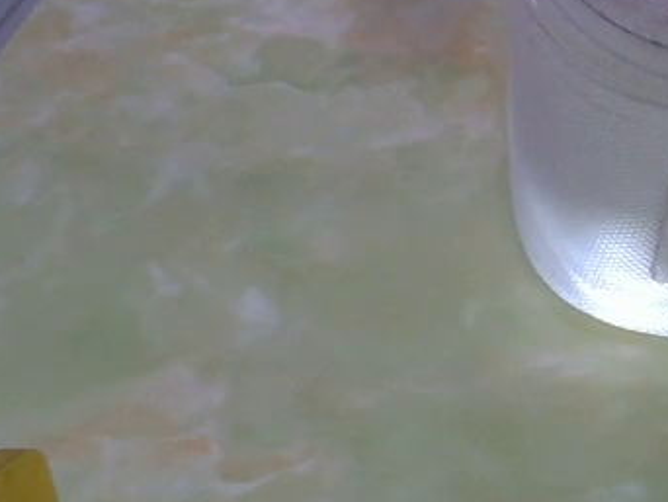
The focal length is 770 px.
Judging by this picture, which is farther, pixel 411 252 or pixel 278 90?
pixel 278 90

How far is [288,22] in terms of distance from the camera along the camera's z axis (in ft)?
0.92

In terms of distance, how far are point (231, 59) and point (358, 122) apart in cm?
5.9

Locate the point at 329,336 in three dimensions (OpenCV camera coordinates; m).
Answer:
(-0.001, 0.022, 0.199)

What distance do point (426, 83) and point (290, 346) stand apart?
0.337 feet

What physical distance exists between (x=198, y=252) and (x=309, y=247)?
1.25 inches

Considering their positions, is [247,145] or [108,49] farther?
[108,49]

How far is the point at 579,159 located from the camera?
14.6 cm

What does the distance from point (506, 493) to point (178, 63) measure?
187mm

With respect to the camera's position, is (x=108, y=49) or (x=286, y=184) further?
(x=108, y=49)

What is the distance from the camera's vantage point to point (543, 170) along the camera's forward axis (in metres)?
0.16

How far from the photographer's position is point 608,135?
135 mm

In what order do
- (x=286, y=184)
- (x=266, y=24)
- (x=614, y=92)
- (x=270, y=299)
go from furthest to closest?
1. (x=266, y=24)
2. (x=286, y=184)
3. (x=270, y=299)
4. (x=614, y=92)

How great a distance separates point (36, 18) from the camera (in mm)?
309

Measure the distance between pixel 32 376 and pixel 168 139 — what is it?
85mm

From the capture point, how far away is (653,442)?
0.17 metres

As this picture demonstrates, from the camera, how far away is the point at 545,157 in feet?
0.52

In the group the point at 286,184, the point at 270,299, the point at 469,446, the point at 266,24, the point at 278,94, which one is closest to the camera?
the point at 469,446

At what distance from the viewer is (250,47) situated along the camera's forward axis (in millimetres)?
276

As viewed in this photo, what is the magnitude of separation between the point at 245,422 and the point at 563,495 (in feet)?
0.25

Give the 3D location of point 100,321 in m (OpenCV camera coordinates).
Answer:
(-0.061, 0.018, 0.214)

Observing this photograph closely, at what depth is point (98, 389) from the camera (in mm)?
202

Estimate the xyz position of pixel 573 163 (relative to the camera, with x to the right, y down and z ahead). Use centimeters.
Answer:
(4.8, -1.8, 14.9)
